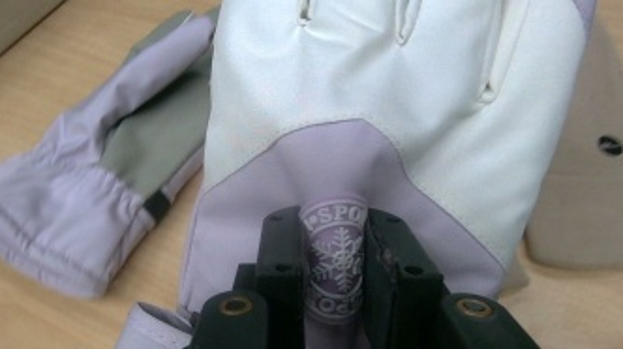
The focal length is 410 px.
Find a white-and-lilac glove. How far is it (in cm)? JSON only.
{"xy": [389, 107], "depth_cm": 10.1}
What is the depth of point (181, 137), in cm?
25.9
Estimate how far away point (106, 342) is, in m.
0.222
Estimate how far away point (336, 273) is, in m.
0.095
